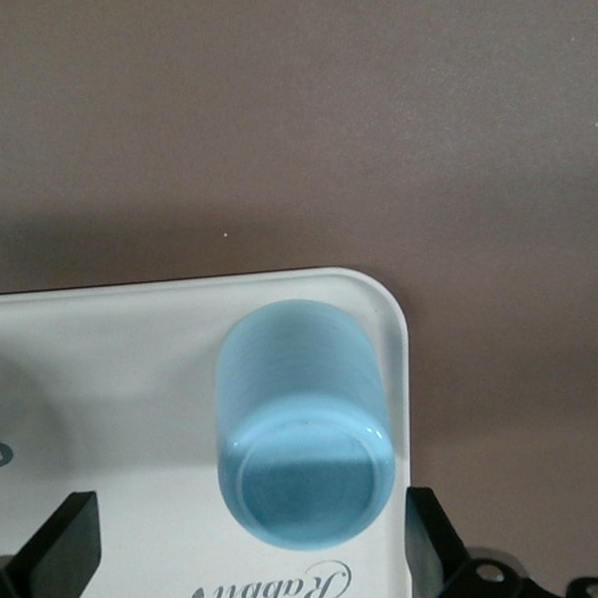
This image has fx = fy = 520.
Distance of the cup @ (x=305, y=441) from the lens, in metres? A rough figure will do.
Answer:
0.15 m.
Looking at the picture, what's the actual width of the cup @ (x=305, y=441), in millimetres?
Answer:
55 mm.
